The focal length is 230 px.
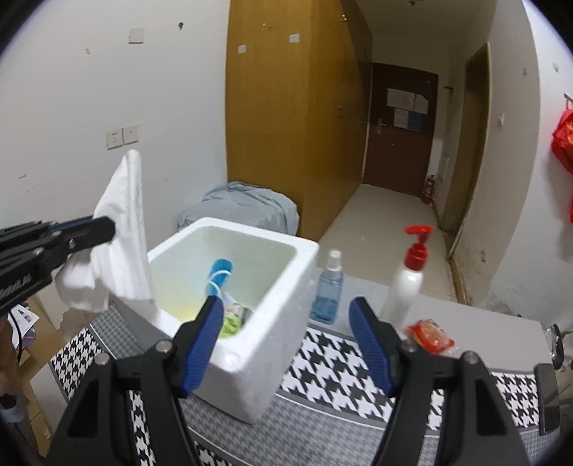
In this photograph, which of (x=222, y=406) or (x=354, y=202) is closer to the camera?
(x=222, y=406)

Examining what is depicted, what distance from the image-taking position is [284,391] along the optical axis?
246 mm

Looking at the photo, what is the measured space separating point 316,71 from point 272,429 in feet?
4.895

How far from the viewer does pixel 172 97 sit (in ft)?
3.163

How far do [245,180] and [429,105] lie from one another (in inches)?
118.84

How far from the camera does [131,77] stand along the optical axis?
2.295 feet

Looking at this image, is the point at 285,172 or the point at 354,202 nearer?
the point at 285,172

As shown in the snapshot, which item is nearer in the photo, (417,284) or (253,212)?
(417,284)

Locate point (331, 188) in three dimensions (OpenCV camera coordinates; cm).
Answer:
(40.2, -39.9, 199.8)

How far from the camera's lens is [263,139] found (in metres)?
1.342

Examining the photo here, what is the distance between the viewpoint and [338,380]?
10.23 inches

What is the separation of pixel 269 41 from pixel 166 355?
4.952 feet

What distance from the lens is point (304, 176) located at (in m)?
1.355

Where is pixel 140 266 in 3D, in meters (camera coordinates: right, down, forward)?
(-0.092, 0.020, 0.123)

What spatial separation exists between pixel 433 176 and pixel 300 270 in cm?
364.4

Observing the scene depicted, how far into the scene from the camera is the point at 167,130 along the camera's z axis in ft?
3.355

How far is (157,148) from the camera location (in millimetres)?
1005

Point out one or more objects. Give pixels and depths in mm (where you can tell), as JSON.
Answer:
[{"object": "small red packet", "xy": [431, 332], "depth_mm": 291}, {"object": "cloth", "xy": [123, 233], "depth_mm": 129}, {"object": "green-and-white packet", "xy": [235, 316]}, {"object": "blue spray bottle", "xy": [329, 289], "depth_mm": 326}, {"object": "white pump bottle", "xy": [408, 278], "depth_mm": 240}, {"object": "houndstooth mat", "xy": [334, 365], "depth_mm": 282}]
